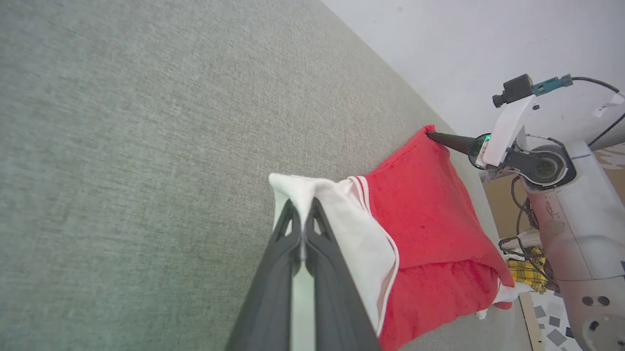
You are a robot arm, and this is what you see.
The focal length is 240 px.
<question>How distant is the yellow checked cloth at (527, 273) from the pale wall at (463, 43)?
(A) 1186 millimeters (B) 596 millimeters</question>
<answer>A</answer>
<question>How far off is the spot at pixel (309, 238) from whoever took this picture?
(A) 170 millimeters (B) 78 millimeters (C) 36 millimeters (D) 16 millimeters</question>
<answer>B</answer>
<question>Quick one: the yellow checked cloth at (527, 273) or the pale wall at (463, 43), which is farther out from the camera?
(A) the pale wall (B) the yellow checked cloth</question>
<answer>B</answer>
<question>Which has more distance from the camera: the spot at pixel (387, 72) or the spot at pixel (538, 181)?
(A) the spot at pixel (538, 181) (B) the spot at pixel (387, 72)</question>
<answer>B</answer>
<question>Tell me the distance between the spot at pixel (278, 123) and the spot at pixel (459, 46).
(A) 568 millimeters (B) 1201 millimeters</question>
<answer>A</answer>
